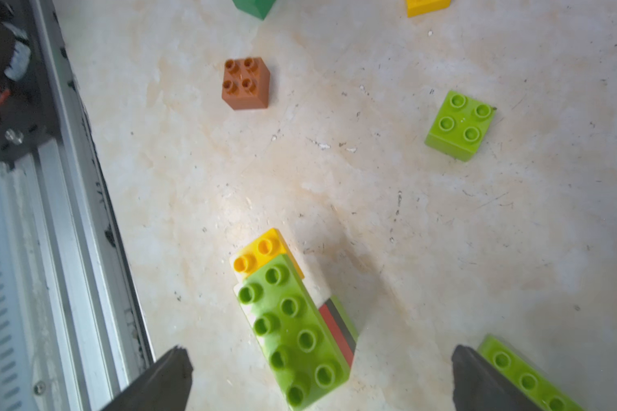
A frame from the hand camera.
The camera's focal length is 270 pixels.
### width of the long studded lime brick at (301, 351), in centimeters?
3.2 centimeters

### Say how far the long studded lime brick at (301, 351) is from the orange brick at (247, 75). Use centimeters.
18.9 centimeters

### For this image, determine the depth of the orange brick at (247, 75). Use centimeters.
21.9 centimeters

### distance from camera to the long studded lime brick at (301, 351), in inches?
5.1 inches

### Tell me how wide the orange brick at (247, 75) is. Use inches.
1.4 inches

